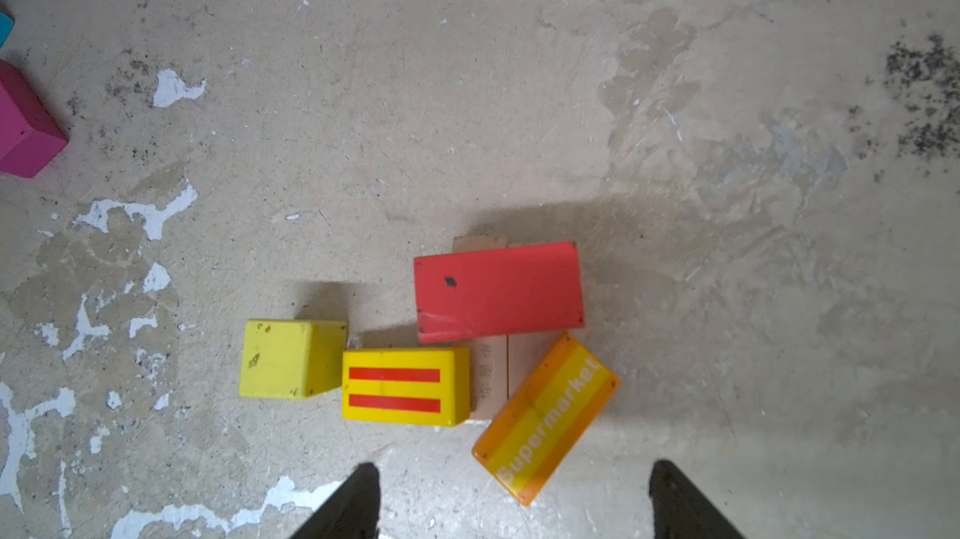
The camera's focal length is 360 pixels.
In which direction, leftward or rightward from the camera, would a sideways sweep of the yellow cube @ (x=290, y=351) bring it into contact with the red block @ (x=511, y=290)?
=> Rightward
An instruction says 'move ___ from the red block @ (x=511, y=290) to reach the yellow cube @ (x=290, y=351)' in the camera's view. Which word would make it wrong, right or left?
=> Right
